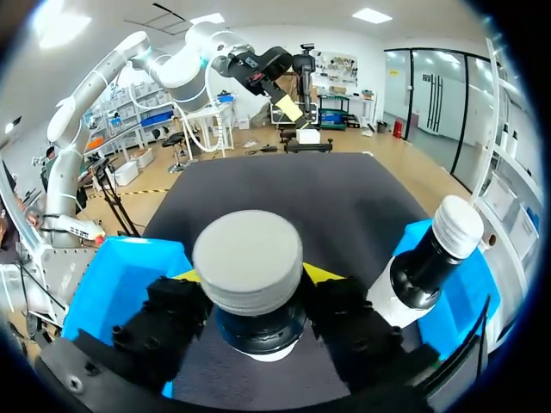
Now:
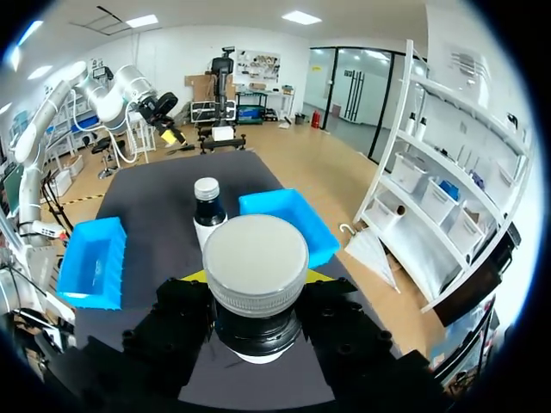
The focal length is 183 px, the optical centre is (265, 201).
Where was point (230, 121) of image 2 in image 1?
[313, 125]
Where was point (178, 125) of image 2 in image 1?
[257, 125]
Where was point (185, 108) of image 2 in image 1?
[264, 109]
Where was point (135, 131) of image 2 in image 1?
[211, 129]
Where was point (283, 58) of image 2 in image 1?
[360, 60]
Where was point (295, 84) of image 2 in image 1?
[375, 89]
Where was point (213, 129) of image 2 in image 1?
[298, 131]
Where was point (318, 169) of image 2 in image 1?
[406, 184]
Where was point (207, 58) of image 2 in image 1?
hidden
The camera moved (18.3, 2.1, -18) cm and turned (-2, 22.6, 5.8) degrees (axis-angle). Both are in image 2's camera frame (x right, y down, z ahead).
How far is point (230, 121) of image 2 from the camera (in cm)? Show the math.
In image 1: (313, 125)
Lens distortion: too large to triangulate
Depth by eye ~ 357.5 cm
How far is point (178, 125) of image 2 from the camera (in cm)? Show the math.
In image 1: (257, 125)
Lens distortion: too large to triangulate
Depth by eye ~ 346.6 cm
